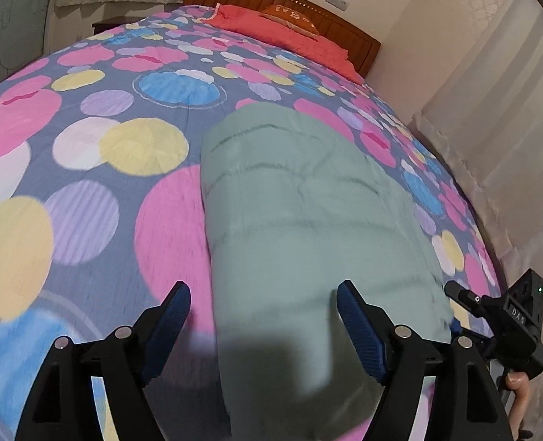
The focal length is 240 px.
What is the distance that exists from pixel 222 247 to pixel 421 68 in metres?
1.53

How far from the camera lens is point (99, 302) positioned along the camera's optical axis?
12.1 cm

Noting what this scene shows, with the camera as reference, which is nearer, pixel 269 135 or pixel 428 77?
pixel 269 135

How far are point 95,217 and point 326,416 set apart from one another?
8.10 inches

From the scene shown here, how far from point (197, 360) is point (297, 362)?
75 millimetres

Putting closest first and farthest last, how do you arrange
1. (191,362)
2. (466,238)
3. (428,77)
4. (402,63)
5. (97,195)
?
(191,362), (97,195), (466,238), (428,77), (402,63)

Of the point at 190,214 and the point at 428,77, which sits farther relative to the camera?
the point at 428,77

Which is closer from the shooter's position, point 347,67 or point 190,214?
point 190,214

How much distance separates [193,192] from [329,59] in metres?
1.30

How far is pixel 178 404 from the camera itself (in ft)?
0.35

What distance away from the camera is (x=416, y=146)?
2.701 feet

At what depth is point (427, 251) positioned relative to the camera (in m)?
0.21

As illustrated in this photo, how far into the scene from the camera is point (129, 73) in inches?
11.83

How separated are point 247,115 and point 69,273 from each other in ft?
0.67

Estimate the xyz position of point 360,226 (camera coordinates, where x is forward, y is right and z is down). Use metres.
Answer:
(0.159, 0.063, 0.004)

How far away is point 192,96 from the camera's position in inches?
12.45

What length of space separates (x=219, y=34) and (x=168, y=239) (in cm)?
102.5

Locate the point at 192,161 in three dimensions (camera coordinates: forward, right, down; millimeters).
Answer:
(234, -84, -63)

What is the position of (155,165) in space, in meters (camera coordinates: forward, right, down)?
(0.208, -0.113, -0.054)

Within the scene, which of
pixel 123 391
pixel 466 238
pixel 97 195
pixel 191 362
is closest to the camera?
pixel 123 391

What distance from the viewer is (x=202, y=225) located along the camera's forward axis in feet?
0.64

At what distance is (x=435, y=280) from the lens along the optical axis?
18.4 centimetres

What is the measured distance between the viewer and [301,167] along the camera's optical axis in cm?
17.7
